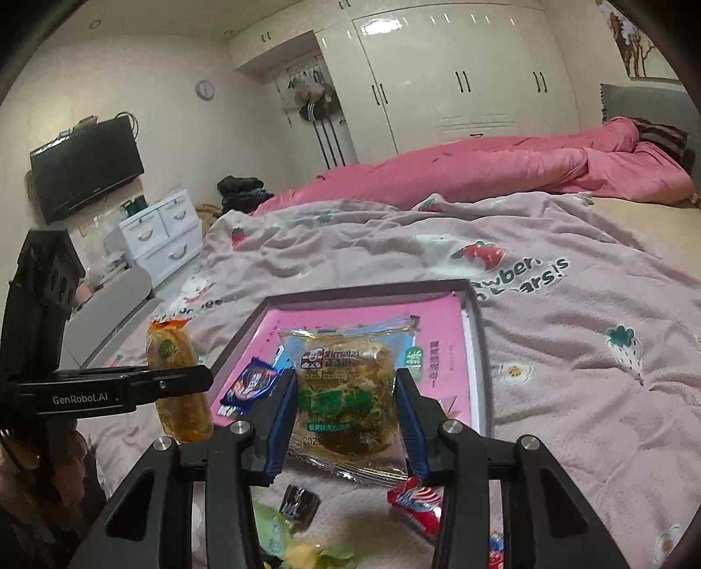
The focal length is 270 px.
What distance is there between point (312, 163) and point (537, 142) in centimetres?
284.6

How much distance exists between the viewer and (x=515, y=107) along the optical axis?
63.06 inches

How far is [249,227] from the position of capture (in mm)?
725

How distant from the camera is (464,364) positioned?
243mm

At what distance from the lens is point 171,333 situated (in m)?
0.156

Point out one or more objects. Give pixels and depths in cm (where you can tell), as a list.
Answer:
- clear cake packet [346,394]
- pink blanket [570,350]: 20.0 cm

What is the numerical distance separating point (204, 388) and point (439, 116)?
270.3 cm

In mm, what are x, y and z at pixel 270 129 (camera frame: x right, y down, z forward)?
(-929, -2156, 2675)

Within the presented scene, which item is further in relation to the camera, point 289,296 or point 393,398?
point 289,296

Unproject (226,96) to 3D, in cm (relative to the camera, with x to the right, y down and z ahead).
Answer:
(-123.9, -216.0, 192.7)

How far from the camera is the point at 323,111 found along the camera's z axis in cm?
263.3

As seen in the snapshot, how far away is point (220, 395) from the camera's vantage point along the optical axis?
0.296m

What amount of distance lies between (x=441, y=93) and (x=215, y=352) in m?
2.668

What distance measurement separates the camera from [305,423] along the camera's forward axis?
107 millimetres

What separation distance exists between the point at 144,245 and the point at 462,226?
1491 millimetres

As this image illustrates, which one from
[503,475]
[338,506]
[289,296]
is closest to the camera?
[503,475]

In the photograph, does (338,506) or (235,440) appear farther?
(338,506)

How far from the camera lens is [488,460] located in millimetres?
63
